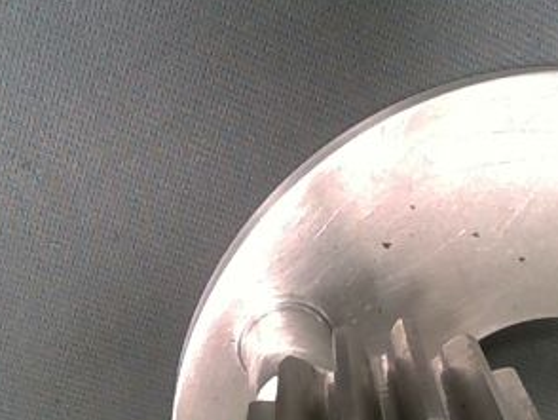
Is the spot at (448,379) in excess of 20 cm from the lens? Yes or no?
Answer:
no
